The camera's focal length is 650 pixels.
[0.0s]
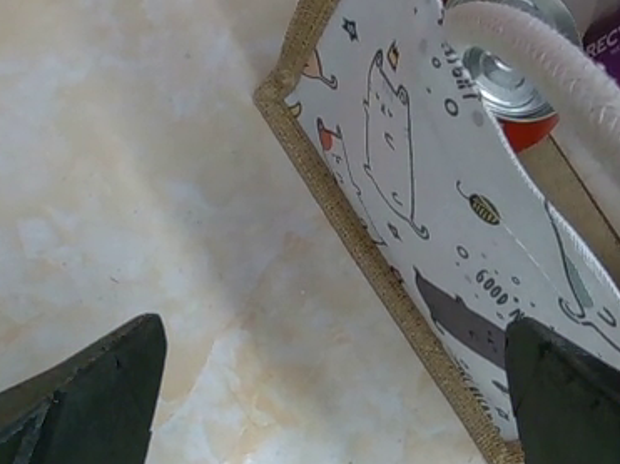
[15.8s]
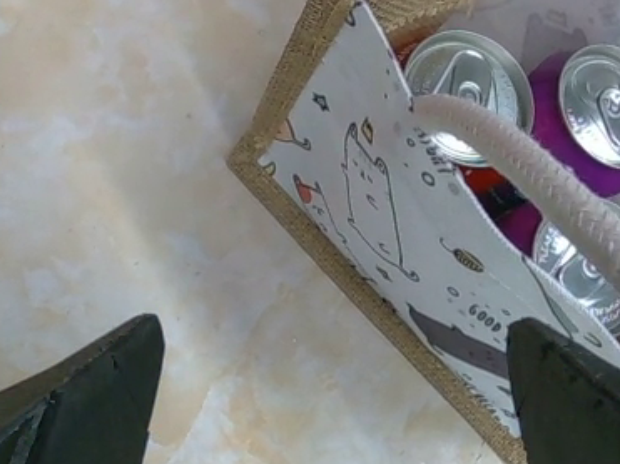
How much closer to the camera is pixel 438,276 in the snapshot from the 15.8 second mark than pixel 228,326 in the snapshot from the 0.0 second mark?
5.9 cm
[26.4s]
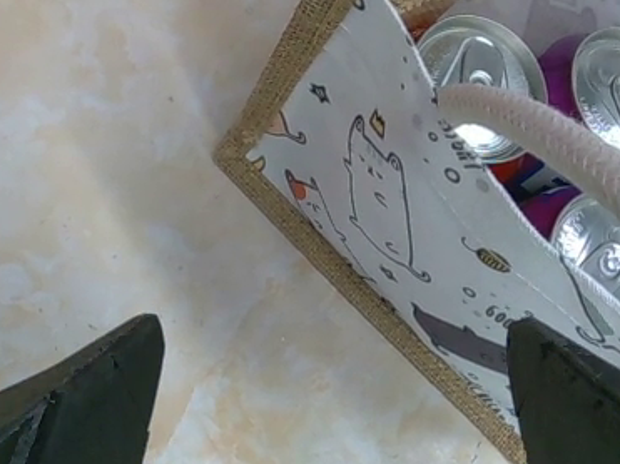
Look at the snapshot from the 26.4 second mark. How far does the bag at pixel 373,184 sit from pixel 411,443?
15.0 cm
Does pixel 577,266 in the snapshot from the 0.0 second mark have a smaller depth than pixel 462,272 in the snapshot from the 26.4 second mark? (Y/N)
Y
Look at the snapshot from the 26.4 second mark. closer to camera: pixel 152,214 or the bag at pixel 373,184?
the bag at pixel 373,184
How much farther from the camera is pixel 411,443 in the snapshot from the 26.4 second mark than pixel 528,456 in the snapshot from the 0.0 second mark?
18.2 cm
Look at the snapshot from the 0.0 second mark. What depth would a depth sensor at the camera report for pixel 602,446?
9.2 cm
